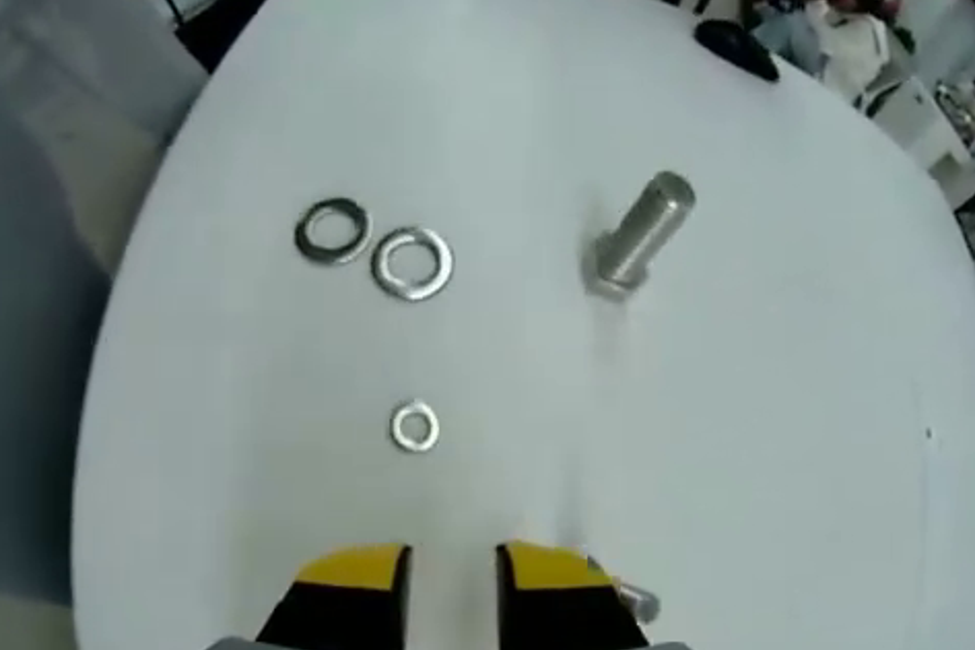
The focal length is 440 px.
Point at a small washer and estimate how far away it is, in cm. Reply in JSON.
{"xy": [411, 236], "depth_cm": 18.9}
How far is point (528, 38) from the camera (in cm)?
25.6
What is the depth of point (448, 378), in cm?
17.0
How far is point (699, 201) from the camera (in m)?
0.215
